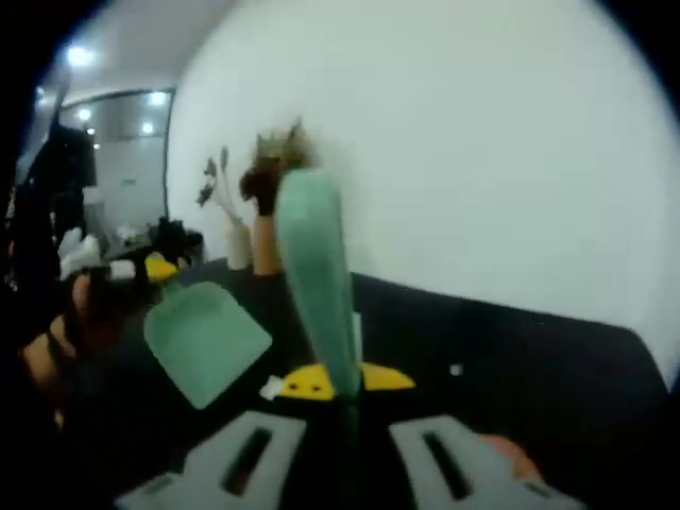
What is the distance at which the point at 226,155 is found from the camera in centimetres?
46.1

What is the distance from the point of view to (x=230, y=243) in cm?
53.9

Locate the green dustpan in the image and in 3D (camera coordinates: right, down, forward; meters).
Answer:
[204, 340], at (-0.171, 0.100, 0.212)

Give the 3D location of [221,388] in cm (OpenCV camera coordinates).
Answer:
(-13.9, 14.4, 18.4)

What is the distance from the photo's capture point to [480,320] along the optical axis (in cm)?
31.5

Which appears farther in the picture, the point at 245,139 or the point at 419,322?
the point at 245,139

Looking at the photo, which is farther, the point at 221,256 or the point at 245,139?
the point at 221,256

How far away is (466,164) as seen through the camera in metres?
0.336

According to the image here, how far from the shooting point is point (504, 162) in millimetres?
294

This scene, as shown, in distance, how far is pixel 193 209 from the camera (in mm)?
1152

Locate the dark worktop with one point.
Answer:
(531, 360)

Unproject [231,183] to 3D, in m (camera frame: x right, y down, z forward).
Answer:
(-0.484, -0.304, 0.795)

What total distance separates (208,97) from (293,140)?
3.239 ft

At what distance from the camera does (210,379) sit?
0.600 ft

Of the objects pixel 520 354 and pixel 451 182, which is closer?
pixel 520 354

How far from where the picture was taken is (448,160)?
0.353 metres

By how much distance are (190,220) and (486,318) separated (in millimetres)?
1636

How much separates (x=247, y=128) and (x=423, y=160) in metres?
0.653

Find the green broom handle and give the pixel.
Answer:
(319,275)

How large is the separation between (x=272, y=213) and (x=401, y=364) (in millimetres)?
416
